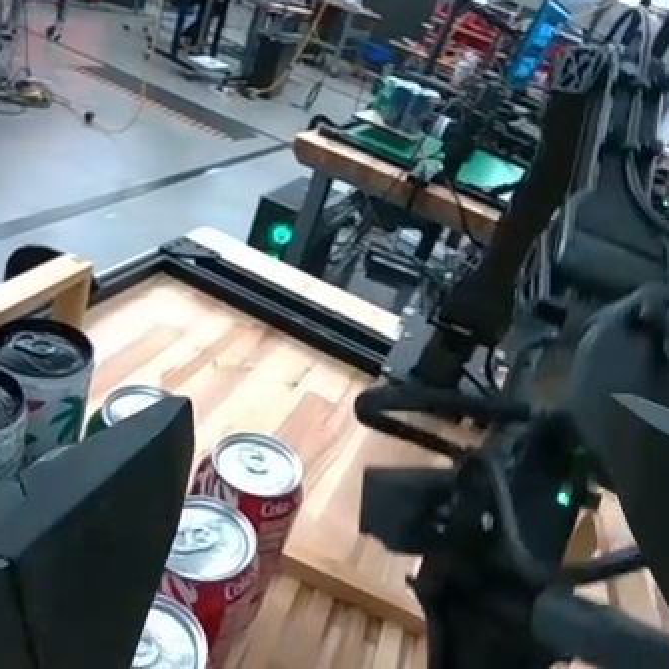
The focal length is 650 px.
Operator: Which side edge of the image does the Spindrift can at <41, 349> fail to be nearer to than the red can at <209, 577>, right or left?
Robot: Right.
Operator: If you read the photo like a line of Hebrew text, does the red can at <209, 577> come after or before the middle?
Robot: After.
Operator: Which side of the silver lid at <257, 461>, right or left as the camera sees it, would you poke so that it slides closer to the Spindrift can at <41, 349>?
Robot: Right.
